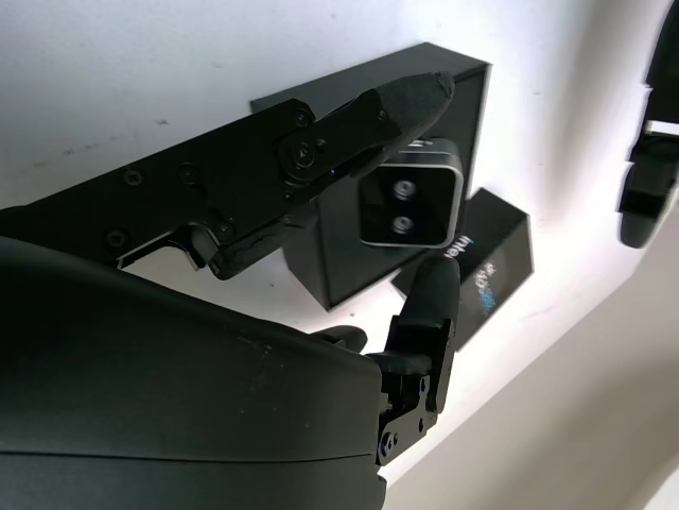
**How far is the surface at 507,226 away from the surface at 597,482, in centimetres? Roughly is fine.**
78 cm

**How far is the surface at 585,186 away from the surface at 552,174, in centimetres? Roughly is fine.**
9 cm

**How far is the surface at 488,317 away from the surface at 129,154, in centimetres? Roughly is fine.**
28 cm

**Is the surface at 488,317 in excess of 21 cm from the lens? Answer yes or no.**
Yes

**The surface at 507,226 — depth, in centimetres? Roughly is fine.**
27 cm

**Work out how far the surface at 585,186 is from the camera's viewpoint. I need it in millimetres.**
415 mm

